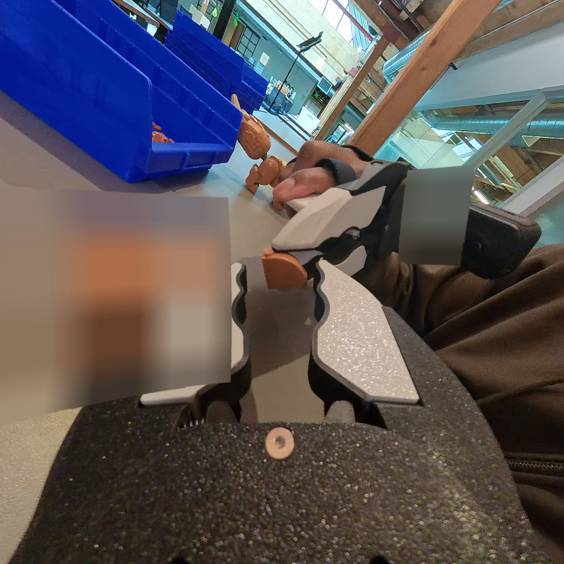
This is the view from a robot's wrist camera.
Q: What's the depth of the brown sleeve at column 473, row 335 in this frame?
A: I'd estimate 30.6 centimetres.
Q: Next: the surface at column 379, row 243 or the surface at column 140, row 65, which is closer to the camera?
A: Should be the surface at column 379, row 243.
Q: Tell me which of the surface at column 290, row 336 and the surface at column 243, row 12 is more distant from the lens.
A: The surface at column 243, row 12.
Q: How far away from the viewer does the surface at column 415, row 18 sit?
A: It's 427.2 centimetres away.
